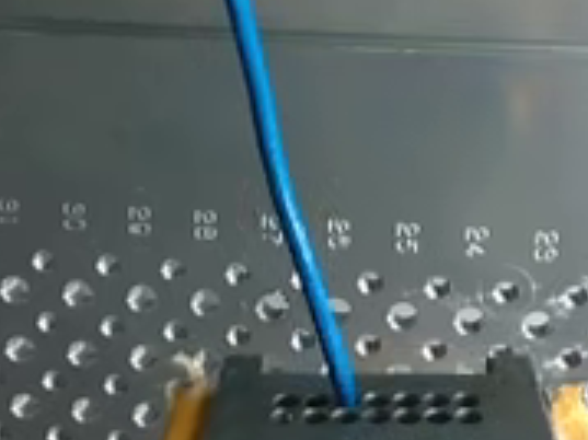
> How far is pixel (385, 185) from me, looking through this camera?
28.2 cm
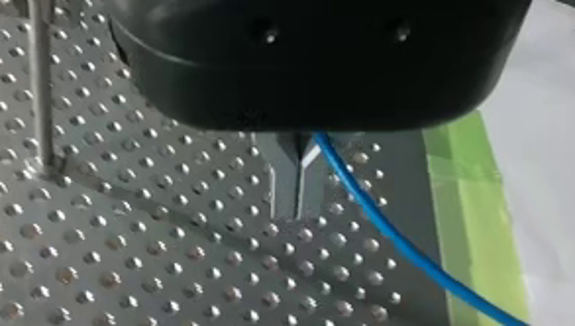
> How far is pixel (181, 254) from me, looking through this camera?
30.0 cm
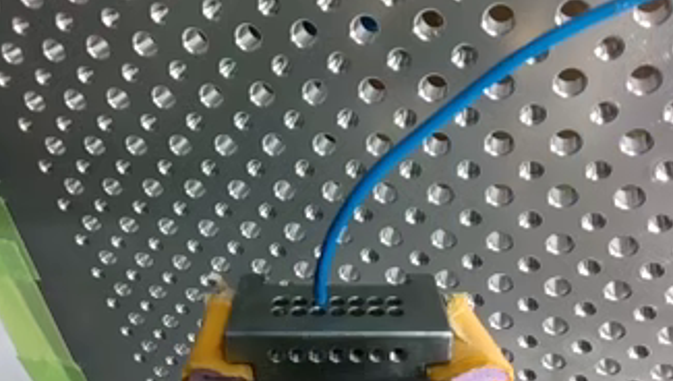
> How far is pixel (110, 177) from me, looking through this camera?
26.5 cm
